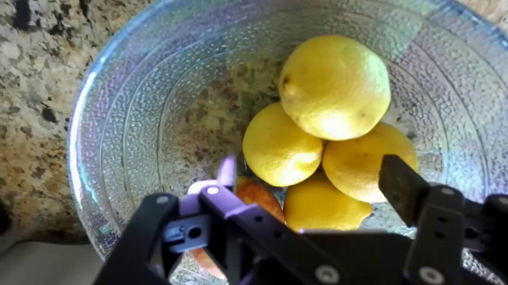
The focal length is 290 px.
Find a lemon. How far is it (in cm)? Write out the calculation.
Pixel: (334, 82)
Opposite edges: (289, 56), (379, 119)
Size in pixels = √((379 − 289)² + (119 − 56)²) = 110 px
True size ≈ 6.2 cm
Depth = focal length × true size / size in pixels = 290 × 6.2 / 110 = 16.3 cm
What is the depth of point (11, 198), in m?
0.362
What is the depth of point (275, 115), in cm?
20.8
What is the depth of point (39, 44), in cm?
26.5
